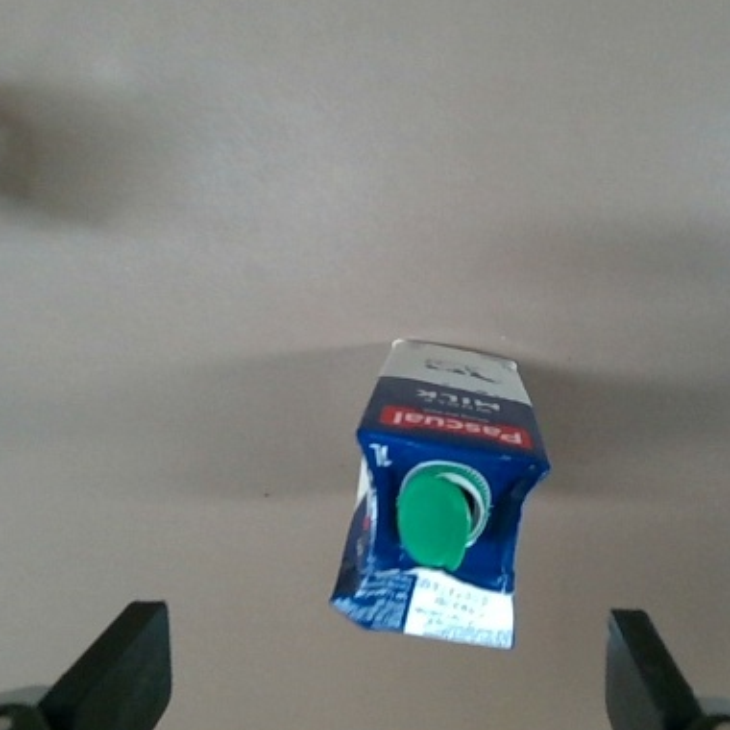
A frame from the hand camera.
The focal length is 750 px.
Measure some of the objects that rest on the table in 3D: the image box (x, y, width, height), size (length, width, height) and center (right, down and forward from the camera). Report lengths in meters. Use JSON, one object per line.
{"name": "blue milk carton", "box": [332, 340, 217, 309], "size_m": [0.077, 0.066, 0.207], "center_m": [0.036, 0.041, 0.347]}

